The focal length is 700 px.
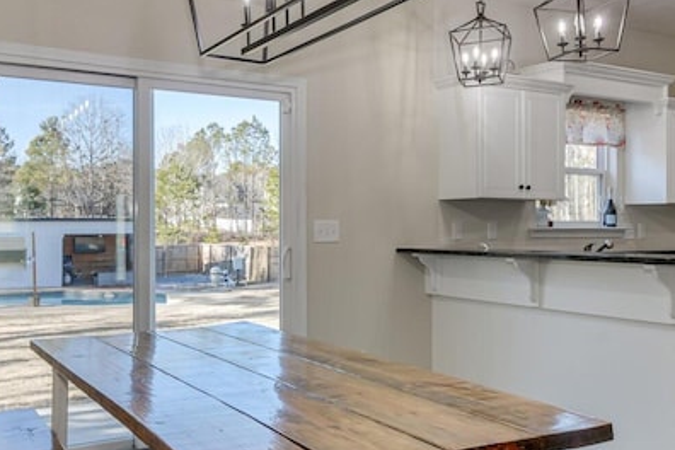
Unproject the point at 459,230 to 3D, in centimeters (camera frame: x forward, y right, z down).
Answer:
(489, 82, 4)

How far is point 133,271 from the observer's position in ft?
12.2

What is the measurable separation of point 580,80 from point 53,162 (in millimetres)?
3636

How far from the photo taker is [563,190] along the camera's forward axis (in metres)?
4.98

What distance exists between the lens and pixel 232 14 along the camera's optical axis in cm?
394

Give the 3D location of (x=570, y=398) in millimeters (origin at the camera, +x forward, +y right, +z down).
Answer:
(3785, 1190, 887)

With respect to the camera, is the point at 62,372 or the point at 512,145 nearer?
the point at 62,372

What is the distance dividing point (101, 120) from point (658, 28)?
4631mm

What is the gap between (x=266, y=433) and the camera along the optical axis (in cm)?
151

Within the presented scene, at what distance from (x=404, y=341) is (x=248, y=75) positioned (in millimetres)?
1950

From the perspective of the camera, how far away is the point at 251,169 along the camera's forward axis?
411 centimetres

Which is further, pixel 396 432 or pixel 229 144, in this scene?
pixel 229 144

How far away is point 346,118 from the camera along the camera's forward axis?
172 inches

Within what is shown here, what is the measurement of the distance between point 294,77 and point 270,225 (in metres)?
0.90

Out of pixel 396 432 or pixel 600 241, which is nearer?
pixel 396 432

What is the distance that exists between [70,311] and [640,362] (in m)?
2.81

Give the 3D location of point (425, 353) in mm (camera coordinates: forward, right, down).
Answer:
(4675, 562, 831)

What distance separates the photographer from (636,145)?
5.90 meters

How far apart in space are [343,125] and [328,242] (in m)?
0.74

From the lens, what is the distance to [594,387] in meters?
3.67

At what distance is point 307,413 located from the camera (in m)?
1.67

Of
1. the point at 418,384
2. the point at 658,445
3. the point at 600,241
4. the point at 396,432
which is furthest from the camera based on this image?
the point at 600,241

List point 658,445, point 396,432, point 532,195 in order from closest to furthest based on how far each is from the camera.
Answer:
point 396,432, point 658,445, point 532,195
